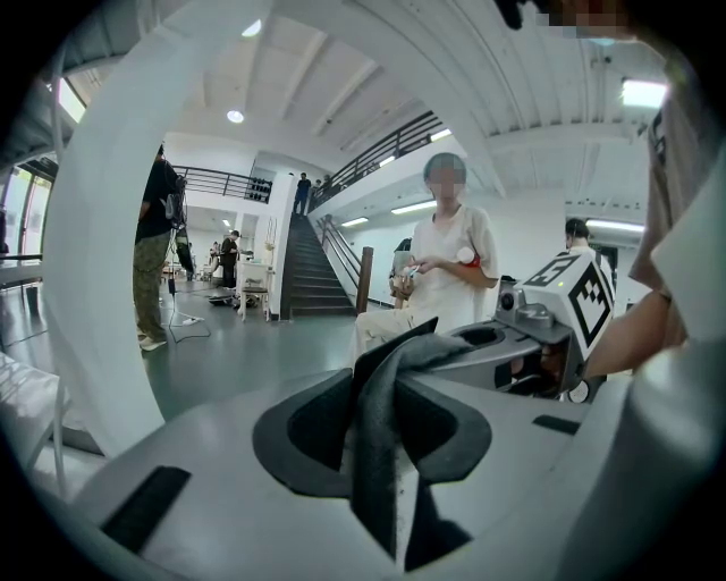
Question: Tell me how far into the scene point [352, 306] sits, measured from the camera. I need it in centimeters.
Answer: Looks like 318.7 cm.

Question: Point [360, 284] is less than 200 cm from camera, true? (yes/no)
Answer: no

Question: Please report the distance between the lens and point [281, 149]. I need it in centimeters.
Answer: Its depth is about 454.1 cm.

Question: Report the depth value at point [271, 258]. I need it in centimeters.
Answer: Point [271, 258] sits about 233.0 cm away.

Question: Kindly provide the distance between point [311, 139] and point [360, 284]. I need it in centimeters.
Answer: Just about 590.8 cm.

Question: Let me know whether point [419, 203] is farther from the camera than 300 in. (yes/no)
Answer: no

